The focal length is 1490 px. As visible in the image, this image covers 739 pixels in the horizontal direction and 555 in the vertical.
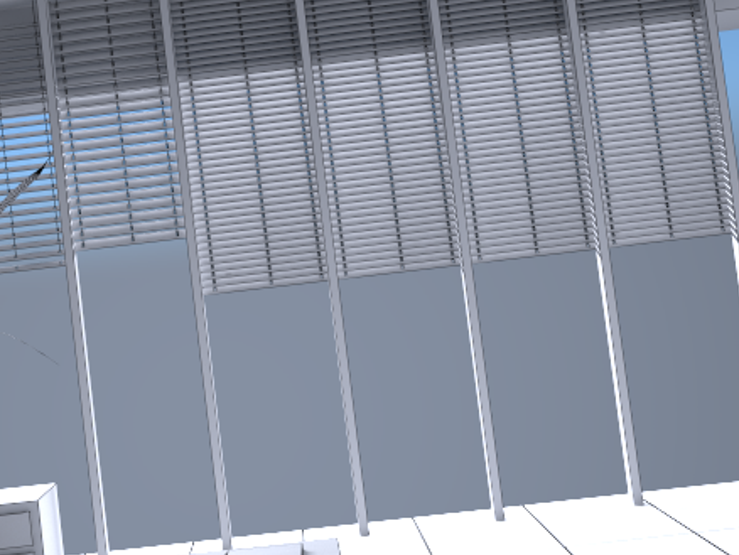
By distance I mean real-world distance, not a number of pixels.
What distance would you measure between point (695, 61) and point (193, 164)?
2753 mm

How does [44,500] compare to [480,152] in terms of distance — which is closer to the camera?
[44,500]

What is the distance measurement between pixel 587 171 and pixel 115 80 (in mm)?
2574

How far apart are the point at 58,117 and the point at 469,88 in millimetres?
2221

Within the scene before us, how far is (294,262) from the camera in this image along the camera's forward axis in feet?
26.3

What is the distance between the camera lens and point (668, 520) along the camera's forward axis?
7.52m

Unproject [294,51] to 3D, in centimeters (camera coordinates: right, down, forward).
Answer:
(-41, -123, 801)

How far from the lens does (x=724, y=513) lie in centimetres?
755

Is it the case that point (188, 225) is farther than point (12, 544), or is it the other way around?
point (188, 225)

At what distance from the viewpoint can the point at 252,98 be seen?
8002 millimetres

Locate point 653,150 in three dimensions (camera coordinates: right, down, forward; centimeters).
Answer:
(151, -68, 811)

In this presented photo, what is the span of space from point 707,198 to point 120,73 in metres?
3.22

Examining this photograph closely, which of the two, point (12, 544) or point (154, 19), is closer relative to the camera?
point (12, 544)

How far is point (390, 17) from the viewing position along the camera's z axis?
8.03m

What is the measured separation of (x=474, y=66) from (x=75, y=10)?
86.6 inches

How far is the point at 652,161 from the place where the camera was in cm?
814

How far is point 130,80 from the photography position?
816cm

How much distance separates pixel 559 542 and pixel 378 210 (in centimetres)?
198

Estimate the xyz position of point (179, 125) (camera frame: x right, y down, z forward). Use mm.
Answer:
(-1012, -811, 7855)

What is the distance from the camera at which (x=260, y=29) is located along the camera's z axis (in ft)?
26.3

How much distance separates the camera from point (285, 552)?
548 cm
